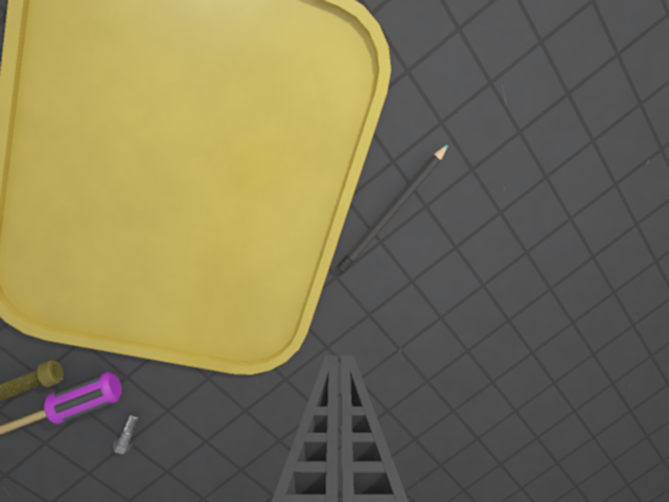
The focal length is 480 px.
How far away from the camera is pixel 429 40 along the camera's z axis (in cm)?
33.7

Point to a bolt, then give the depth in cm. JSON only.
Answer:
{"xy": [124, 438], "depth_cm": 39.4}

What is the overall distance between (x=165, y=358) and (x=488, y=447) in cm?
32.3

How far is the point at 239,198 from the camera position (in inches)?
13.78

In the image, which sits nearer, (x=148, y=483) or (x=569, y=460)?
(x=148, y=483)

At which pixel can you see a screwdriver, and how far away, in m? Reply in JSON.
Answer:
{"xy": [73, 402], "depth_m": 0.359}

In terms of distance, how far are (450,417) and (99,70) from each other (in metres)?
0.408

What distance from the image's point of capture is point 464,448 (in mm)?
469

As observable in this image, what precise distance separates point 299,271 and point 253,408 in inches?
5.30

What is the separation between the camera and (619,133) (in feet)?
1.258

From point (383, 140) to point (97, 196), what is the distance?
8.22 inches

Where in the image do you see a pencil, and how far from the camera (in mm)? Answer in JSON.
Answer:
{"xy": [391, 210], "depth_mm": 367}

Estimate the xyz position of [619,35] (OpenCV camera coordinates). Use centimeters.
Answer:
(21.4, -16.2, 35.7)

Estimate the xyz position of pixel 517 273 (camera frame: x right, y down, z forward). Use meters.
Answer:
(0.159, 0.020, 0.412)

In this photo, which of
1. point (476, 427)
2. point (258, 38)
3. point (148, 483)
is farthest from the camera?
point (476, 427)

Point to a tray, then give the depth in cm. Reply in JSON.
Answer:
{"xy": [181, 170], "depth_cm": 33.7}

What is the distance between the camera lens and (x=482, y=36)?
34.2 cm

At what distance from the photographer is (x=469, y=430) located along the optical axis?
46.2 cm

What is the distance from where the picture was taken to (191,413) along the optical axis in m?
0.408

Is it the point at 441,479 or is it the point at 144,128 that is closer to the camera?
the point at 144,128

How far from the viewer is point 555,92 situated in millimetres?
364
